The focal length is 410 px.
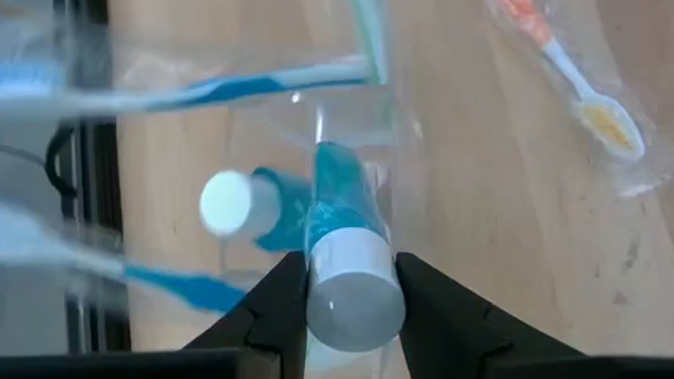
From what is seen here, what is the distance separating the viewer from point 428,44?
8.64 inches

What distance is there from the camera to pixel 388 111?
22.2cm

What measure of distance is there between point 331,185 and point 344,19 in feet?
0.481

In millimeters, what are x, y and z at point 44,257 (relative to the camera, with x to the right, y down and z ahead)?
(-78, 18, 104)

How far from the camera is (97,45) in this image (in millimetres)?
295

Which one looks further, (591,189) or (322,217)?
(591,189)

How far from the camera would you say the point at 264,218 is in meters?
0.142

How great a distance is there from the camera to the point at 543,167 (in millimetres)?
195

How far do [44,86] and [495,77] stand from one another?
18.8 cm

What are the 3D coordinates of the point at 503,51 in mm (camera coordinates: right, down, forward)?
(81, -67, 206)

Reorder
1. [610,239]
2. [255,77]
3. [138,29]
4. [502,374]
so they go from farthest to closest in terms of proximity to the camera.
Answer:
[138,29] > [610,239] > [255,77] > [502,374]

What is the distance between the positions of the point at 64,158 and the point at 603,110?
32.6 cm

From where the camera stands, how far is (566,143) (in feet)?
0.632

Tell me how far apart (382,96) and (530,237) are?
10.1 centimetres

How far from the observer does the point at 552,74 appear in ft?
0.649

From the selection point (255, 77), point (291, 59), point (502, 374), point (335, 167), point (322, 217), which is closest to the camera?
point (502, 374)

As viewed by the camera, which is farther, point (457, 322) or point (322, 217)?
point (322, 217)

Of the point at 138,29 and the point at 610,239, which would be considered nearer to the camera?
the point at 610,239

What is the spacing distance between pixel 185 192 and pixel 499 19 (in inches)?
8.03

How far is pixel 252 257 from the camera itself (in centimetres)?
23.9

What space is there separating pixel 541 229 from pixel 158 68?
25.5 centimetres

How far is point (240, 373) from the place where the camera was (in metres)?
0.037

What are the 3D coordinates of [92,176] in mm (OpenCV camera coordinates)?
(-166, -9, 270)
